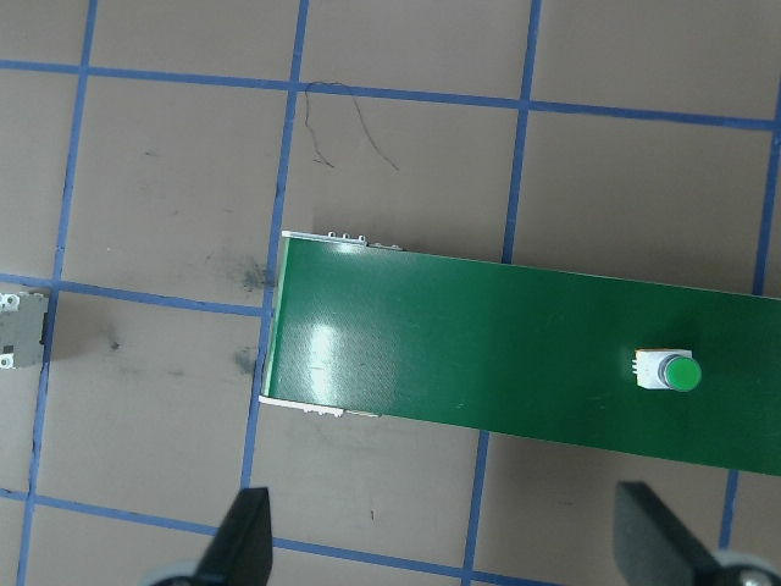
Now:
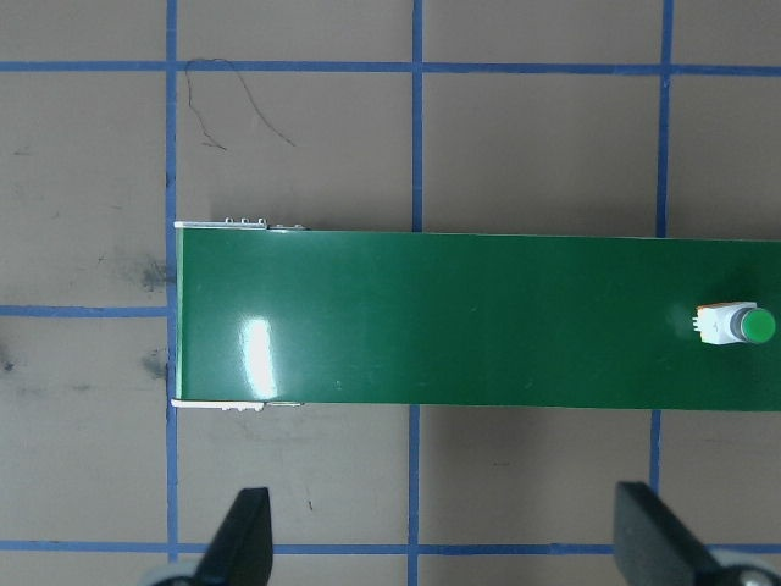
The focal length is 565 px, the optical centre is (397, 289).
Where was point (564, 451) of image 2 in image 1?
hidden
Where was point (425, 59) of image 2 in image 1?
[532, 97]
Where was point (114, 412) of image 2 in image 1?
[202, 399]
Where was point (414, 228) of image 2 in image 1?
[503, 260]
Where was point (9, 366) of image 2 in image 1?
[115, 346]
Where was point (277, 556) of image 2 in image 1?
[333, 559]
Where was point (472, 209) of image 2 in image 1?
[564, 246]
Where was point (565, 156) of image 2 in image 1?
[664, 204]
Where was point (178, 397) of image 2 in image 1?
[265, 394]
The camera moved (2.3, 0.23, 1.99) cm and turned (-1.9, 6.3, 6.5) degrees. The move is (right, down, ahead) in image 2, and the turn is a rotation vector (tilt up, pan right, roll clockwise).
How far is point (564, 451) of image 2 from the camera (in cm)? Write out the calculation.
Same point in image 1: hidden, so can't triangulate
Depth ≈ 56.3 cm
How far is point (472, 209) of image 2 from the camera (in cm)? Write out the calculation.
Same point in image 1: (564, 246)
Lens distortion: small
Without the rotation = (564, 246) rotated by (1.9, -6.3, -6.5) degrees = (492, 214)
Shift in x = 492 - 472 = 20 px
Pixels from centre = 492 - 397 = 95 px
Depth = (focal length · move right - pixels from centre · move ahead) / shift = (565 · 2.3 - 95 · 1.99) / 20 = (1299.5 - 189.05) / 20 = 1110.45 / 20 = 55.5 cm
